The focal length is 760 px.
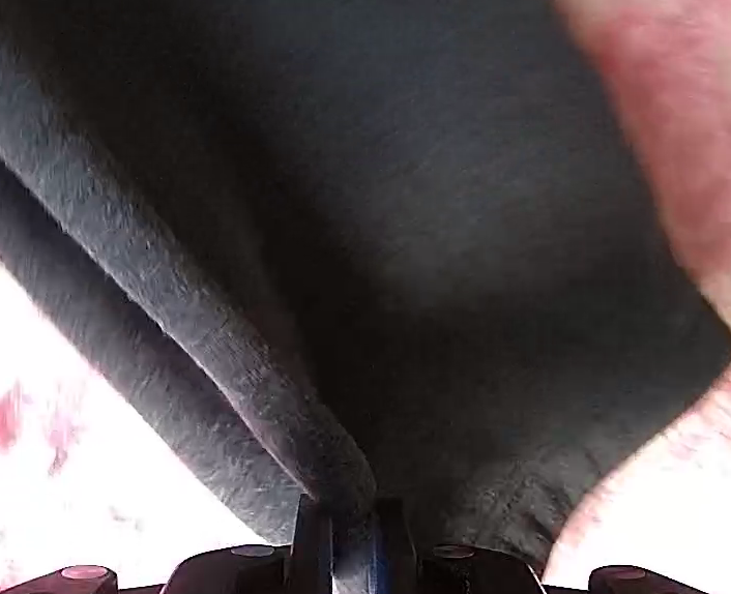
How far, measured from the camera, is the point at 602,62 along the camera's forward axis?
284mm

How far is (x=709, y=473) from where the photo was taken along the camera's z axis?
31.1 cm

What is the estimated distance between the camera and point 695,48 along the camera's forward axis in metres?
0.311

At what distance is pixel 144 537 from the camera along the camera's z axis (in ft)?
0.604

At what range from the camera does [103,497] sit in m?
0.180

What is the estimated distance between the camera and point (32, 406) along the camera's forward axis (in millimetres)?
173
